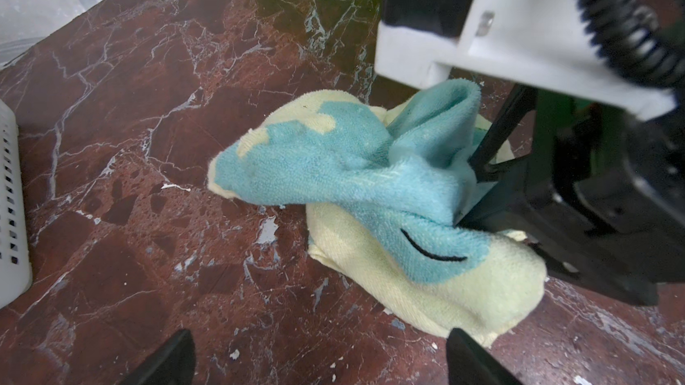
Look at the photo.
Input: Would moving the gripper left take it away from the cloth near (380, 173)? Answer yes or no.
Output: yes
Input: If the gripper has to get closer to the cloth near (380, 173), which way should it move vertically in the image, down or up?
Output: up
